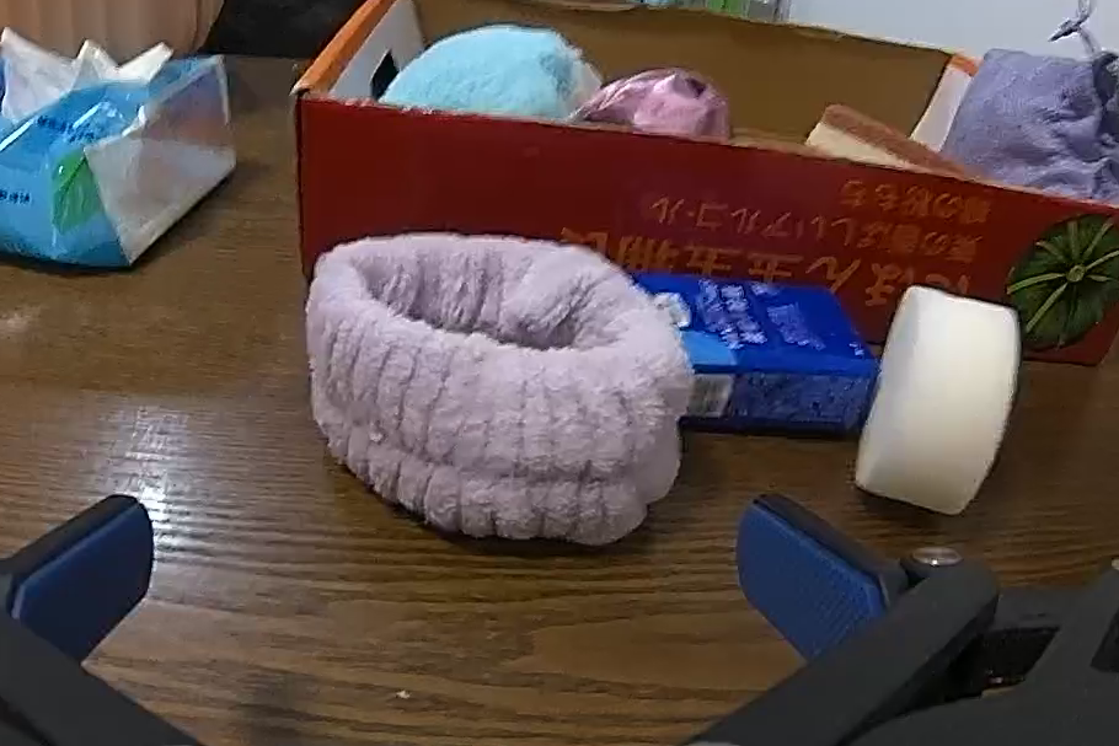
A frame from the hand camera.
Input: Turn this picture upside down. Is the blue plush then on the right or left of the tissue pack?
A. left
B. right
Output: A
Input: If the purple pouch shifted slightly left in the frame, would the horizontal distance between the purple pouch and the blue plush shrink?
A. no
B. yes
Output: B
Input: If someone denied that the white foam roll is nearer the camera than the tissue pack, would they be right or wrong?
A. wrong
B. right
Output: A
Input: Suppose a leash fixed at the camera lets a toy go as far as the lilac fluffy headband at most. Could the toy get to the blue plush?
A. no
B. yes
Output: A
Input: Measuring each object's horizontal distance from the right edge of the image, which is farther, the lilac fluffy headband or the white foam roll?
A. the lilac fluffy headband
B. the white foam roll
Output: A
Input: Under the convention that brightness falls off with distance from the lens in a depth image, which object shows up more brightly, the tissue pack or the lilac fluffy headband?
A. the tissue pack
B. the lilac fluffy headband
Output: B
